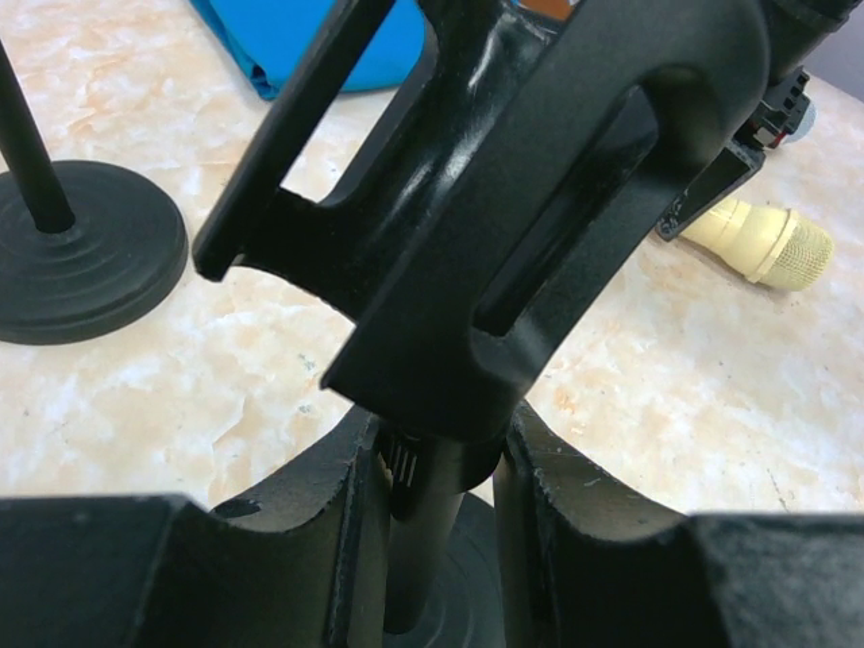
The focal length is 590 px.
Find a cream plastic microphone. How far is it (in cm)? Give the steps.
Location: (762, 239)
Edges: (739, 272), (780, 209)
Span in pixels = √((780 − 739)² + (272 − 209)²) = 75 px
True span ≈ 4.4 cm
Depth = focal length × true span / span in pixels = 590 × 4.4 / 75 = 34.6 cm
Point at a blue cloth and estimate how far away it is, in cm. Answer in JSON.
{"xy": [265, 27], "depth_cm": 41.0}
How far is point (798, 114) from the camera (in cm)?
31.8
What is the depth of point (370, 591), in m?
0.08
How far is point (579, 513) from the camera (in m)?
0.07
